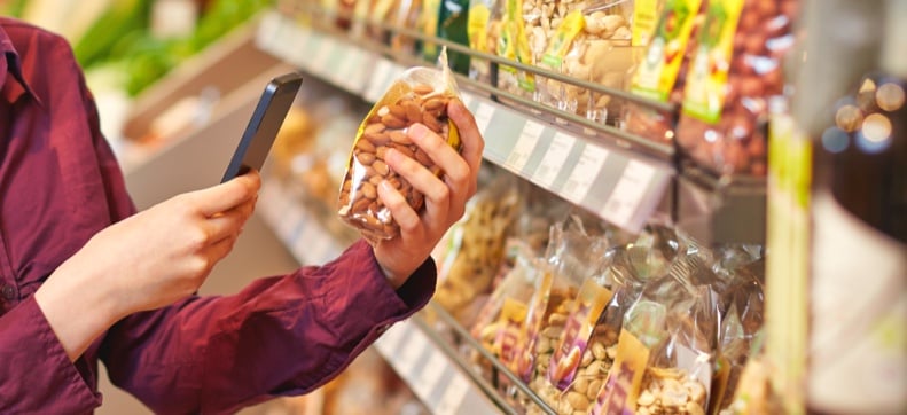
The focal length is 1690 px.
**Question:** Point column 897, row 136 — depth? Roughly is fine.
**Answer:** ~98 centimetres

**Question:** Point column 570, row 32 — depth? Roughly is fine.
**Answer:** ~140 centimetres

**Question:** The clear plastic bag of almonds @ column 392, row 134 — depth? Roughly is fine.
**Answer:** ~133 centimetres

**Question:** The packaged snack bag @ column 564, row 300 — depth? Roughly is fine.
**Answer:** ~157 centimetres

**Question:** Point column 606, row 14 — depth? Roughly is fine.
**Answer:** ~141 centimetres

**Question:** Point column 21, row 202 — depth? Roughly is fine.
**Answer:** ~153 centimetres

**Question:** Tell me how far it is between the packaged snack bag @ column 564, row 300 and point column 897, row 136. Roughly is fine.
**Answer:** ~62 centimetres

